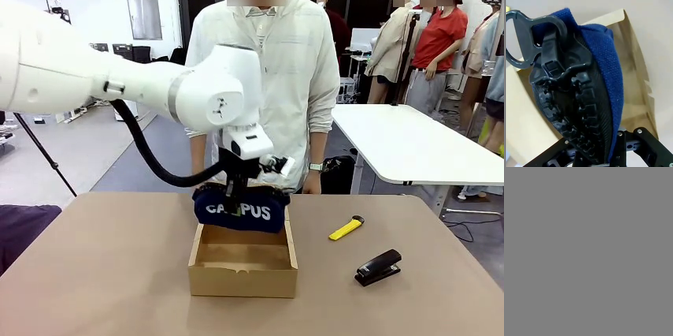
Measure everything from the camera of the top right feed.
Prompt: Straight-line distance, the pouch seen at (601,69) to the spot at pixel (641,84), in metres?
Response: Roughly 0.211 m in a straight line.

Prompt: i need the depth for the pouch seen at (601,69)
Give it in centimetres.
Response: It's roughly 5.9 cm from the lens.

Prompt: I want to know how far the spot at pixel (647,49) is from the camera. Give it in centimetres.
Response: It's roughly 23.3 cm from the lens.

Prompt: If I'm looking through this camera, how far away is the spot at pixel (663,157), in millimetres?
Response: It's about 69 mm away.

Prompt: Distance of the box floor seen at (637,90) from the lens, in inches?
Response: Roughly 10.5 in from the viewpoint.

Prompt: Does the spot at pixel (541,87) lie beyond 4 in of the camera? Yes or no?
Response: no

